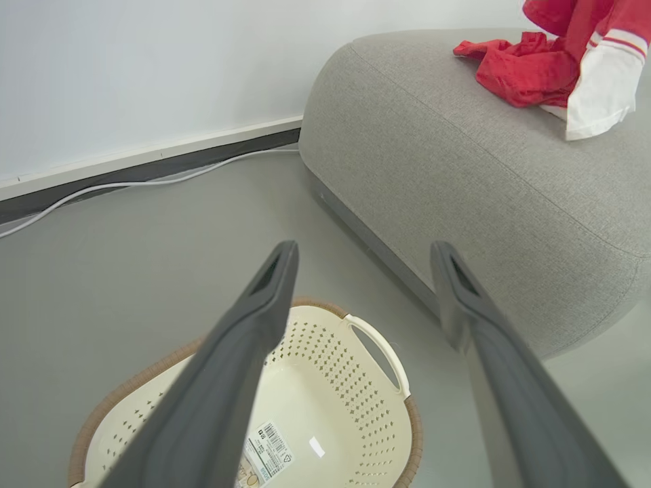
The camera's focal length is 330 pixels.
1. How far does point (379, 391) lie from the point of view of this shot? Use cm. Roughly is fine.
It's about 35 centimetres away.
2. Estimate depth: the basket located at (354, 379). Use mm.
Depth: 386 millimetres.
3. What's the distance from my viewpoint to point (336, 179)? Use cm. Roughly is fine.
It's roughly 52 centimetres from the lens.
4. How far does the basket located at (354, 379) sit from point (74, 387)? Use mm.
~311 millimetres
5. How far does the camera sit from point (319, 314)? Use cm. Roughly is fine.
Approximately 38 centimetres.
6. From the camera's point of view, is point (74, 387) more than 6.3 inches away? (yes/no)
yes
